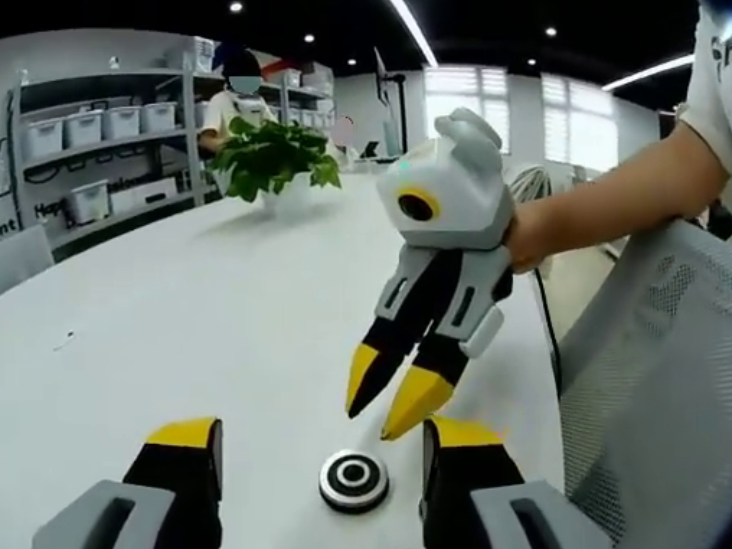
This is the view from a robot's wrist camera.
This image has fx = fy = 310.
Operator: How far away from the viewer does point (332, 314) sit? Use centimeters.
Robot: Its depth is about 36.1 centimeters.
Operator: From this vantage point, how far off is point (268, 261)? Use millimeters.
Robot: It's roughly 524 millimeters from the lens.
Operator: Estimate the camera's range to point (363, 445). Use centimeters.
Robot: That's 19.3 centimeters.
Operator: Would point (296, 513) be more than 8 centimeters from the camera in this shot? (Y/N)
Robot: Y
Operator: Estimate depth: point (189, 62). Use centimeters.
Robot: 177.3 centimeters from the camera.
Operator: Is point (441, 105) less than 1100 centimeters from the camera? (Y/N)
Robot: Y
